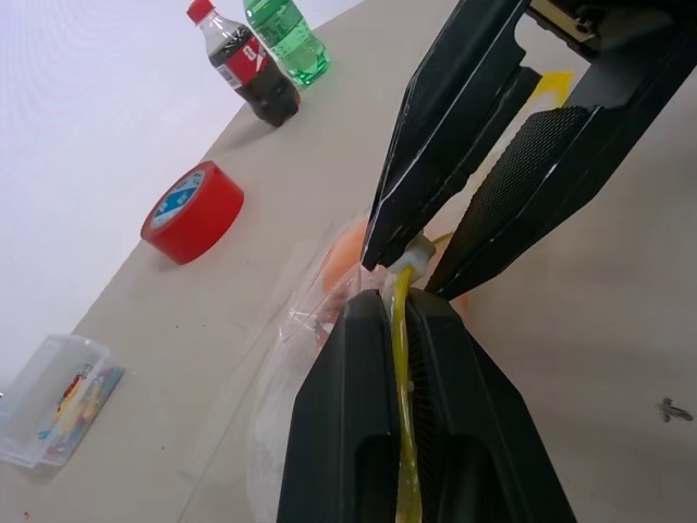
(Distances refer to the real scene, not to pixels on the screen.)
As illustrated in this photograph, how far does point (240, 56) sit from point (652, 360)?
0.475m

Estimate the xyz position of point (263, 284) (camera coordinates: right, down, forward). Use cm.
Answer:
(-6.4, 1.4, 32.3)

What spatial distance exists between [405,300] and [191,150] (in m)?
0.660

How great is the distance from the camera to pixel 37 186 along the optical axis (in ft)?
1.778

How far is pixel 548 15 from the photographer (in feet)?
0.306

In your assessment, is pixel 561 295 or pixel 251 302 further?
pixel 251 302

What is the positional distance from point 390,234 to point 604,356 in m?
0.102

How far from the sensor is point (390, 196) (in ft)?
0.285

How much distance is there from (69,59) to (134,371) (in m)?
0.463

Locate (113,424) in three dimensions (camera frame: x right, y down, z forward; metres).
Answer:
(-0.184, 0.124, 0.334)

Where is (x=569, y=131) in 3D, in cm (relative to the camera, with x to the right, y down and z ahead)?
(4.1, -2.5, 7.9)

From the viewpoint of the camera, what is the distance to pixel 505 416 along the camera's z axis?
62mm

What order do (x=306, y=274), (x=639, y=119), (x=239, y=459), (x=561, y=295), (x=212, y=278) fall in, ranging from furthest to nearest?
(x=212, y=278) → (x=306, y=274) → (x=239, y=459) → (x=561, y=295) → (x=639, y=119)

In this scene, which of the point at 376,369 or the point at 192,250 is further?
the point at 192,250

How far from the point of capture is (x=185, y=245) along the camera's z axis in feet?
1.436

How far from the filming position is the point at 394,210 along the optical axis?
3.47 inches

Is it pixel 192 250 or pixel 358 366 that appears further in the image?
pixel 192 250

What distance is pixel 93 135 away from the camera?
58.9 cm

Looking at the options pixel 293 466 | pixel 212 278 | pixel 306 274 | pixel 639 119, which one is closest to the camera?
pixel 293 466

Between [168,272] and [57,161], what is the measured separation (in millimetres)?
251

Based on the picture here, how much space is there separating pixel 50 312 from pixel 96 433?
0.273 metres

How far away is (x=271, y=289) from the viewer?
311 mm

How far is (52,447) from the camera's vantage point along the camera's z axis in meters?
0.336
